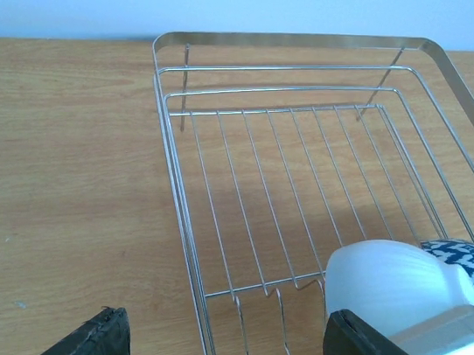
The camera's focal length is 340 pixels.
Prompt: How much more forward travel do the fingers need to be level with the rack near [324, 153]? Round it.
Response: The fingertips would draw level with the rack near [324, 153] after a forward move of 33 cm.

Prompt: Give the horizontal offset in the image from the fingertips to the rack near [324, 153]. Round it.
Response: To line the gripper up with the rack near [324, 153], it needs to move 11 cm right.

